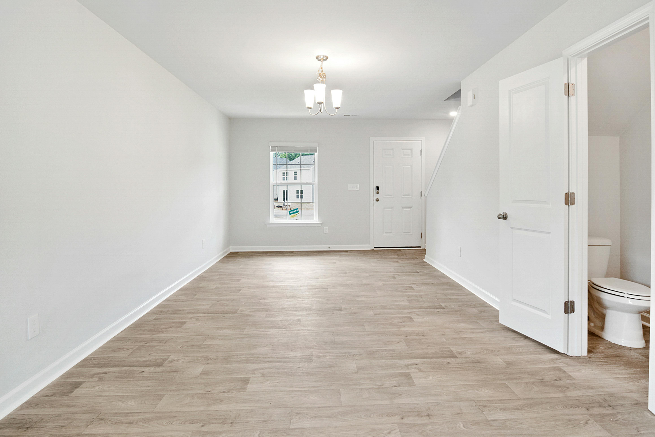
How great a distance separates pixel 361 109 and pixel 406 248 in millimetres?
2628

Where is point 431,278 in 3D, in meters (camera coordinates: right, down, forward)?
(1.30, 0.75, 4.45)

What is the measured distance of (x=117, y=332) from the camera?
2.79 m

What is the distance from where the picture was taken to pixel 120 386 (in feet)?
6.63

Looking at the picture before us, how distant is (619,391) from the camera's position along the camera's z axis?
1.88m

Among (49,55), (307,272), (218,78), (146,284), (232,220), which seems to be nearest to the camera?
(49,55)

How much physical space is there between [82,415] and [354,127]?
18.5 ft

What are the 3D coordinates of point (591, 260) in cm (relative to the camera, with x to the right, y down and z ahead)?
(214, 34, 285)

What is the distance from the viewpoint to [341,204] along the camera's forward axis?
6.58 metres

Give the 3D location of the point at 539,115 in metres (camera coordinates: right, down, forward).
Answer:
(1.45, -0.70, 2.41)

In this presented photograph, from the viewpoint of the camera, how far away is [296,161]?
260 inches

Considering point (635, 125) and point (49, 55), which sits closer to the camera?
point (49, 55)

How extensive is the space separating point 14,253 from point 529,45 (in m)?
3.66

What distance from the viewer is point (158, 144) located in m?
3.57

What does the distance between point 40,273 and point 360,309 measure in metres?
2.36

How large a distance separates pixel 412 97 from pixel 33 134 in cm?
426

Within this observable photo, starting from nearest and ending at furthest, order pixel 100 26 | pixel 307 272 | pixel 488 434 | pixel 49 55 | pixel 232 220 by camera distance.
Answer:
pixel 488 434, pixel 49 55, pixel 100 26, pixel 307 272, pixel 232 220

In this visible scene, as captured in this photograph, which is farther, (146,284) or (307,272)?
(307,272)

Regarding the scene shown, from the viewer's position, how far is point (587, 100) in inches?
90.9

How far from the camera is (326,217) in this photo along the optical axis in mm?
6607

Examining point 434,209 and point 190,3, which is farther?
point 434,209

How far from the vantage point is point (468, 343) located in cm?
254

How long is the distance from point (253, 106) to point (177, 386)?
4314 millimetres
